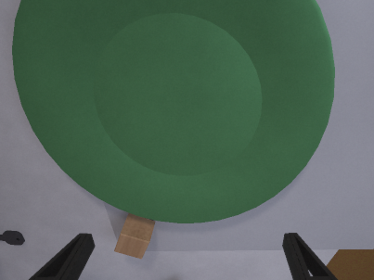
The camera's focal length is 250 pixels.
The plate at pixel (173, 71) is at a depth of 196 mm.
The distance between the camera and the key at pixel (5, 237) comes out to 308 mm.
In terms of distance to the camera, between the cube at pixel (135, 235) and the surface at (85, 104) the larger belongs to the cube at pixel (135, 235).
Of the two, the surface at (264, 65) and the surface at (125, 120), the farther is the surface at (125, 120).
In camera coordinates, the surface at (78, 20) has a depth of 182 mm.
The surface at (307, 32) lies at roughly 163 mm from the camera.
Looking through the camera, the surface at (271, 119) is about 201 mm away.
The Euclidean distance from the cube at pixel (135, 235) to the plate at pixel (173, 71) measures 162 mm.
